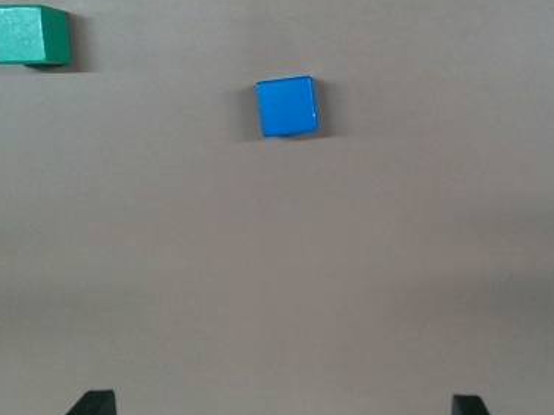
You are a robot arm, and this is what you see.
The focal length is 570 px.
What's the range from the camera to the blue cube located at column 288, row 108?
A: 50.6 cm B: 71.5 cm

A: 50.6 cm

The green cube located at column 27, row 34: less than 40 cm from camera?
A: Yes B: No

B: No

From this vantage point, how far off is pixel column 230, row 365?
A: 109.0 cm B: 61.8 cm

B: 61.8 cm

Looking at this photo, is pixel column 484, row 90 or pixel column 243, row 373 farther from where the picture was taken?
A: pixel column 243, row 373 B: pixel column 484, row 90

A: pixel column 243, row 373

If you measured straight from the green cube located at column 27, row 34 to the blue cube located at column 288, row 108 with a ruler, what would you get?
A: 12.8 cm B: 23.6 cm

B: 23.6 cm

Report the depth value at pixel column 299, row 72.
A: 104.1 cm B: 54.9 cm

B: 54.9 cm

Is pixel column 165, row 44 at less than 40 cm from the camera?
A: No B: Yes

A: No

